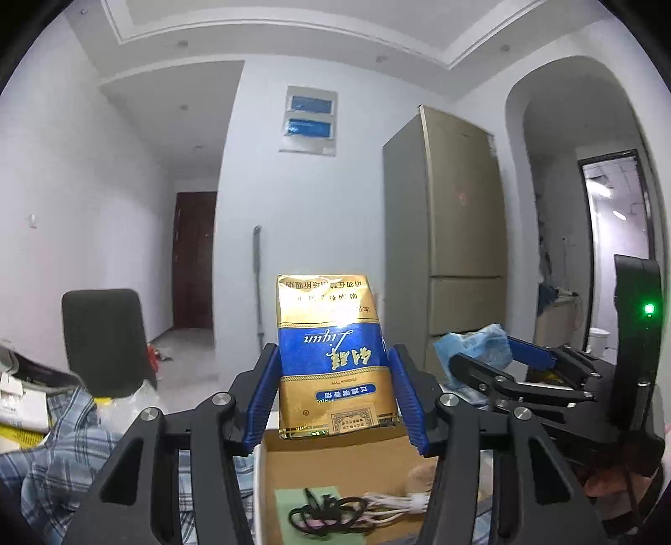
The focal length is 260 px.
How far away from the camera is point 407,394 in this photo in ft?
0.288

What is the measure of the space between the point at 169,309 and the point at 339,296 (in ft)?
13.599

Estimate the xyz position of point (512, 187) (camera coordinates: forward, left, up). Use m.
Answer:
(1.279, -1.136, 0.613)

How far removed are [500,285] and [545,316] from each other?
71.7 cm

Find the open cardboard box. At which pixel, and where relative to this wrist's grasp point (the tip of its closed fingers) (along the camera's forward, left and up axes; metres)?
(336, 461), offset (0.139, -0.002, -0.191)

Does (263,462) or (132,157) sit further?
(132,157)

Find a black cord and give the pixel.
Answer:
[327, 509]

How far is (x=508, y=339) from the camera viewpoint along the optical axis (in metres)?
0.190

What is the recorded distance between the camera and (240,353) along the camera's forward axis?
128.7cm

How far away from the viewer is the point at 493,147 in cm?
109.1

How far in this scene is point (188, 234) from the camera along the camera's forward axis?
3476 millimetres

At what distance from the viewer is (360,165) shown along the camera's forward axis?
1.426 meters

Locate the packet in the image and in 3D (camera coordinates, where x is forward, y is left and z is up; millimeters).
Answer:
(476, 348), at (165, -104, -48)

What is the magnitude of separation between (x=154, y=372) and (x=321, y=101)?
5.770 feet

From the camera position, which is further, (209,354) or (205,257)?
(205,257)

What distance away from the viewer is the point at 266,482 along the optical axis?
0.717 feet

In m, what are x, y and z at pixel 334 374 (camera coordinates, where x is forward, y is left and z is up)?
(0.108, 0.000, -0.040)

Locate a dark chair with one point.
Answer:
(105, 340)

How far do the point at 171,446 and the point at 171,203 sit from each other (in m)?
4.220

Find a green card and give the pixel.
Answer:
(302, 499)

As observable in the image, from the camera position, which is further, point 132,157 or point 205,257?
point 205,257

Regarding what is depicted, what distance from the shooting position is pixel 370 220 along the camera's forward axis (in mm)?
1457
